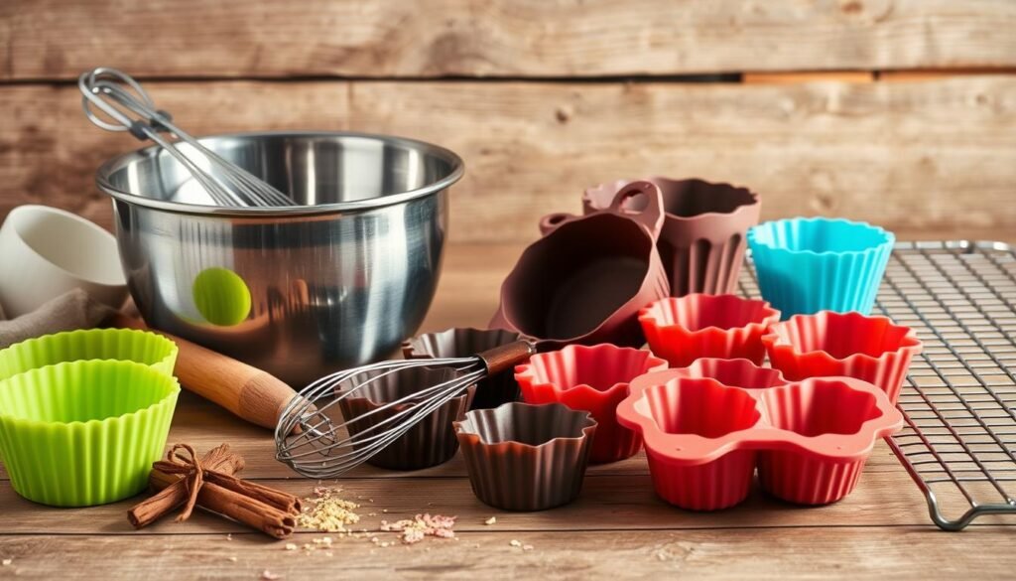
Is the width of the stainless steel mixing bowl near (289, 251) above 10 cm? True or false? True.
Tell me the distance between the stainless steel mixing bowl near (289, 251) and the wooden rolling pin near (223, 378). Answer in cm. Around 8.0 cm.
